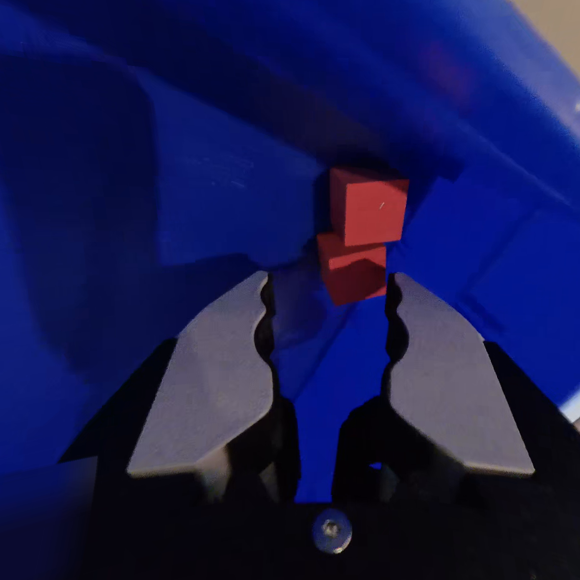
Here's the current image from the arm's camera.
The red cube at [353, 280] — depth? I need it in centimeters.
14.3 cm
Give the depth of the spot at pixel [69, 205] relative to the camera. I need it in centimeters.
13.8 cm
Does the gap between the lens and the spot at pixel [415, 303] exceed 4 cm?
yes
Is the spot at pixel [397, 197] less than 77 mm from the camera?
no
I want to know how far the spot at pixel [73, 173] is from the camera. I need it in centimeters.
13.2 cm
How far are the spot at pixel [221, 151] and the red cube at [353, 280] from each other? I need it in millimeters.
73 mm
